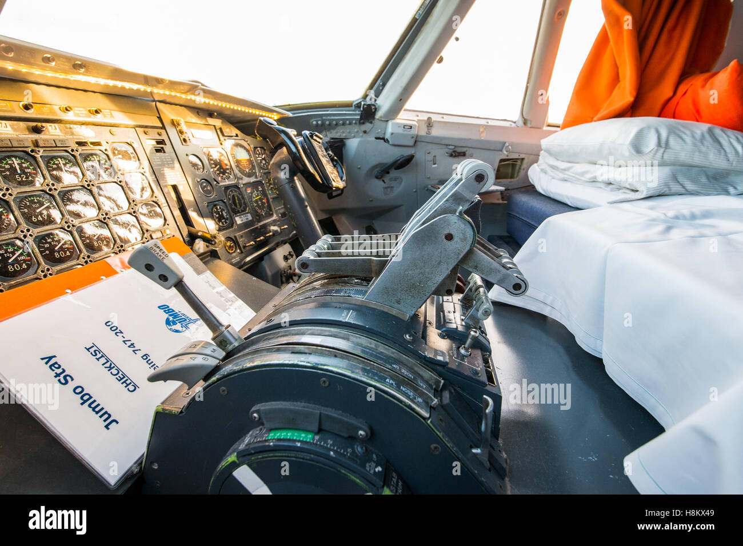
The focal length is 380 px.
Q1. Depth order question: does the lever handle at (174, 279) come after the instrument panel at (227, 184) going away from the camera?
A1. no

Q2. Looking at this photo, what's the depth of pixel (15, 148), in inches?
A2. Depth: 20.8 inches.

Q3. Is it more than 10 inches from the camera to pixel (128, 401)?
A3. yes

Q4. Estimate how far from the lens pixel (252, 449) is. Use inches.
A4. Roughly 11.7 inches.

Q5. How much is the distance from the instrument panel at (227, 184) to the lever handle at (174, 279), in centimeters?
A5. Approximately 58.6 centimeters.

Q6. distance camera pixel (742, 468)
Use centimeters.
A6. About 25.8 centimeters from the camera.

